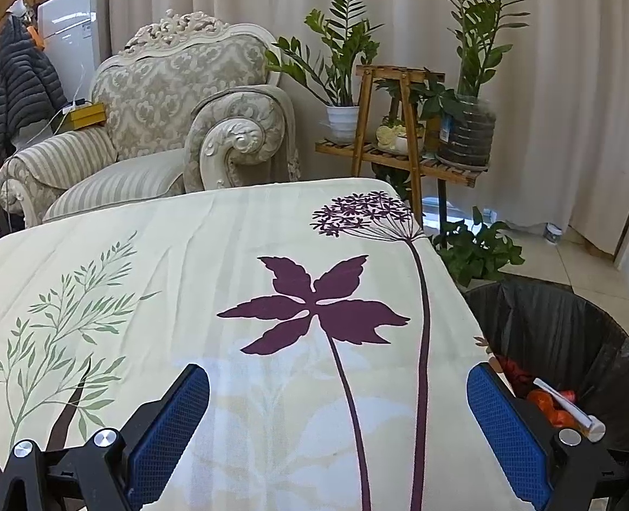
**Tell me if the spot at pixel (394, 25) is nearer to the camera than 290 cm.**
yep

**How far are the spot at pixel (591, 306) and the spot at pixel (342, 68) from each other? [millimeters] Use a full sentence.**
distance from the spot at pixel (591, 306) to the spot at pixel (342, 68) is roughly 1060 mm

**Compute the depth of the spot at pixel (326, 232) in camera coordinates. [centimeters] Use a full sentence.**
Along the camera's viewing axis, the spot at pixel (326, 232) is 33.7 cm out.

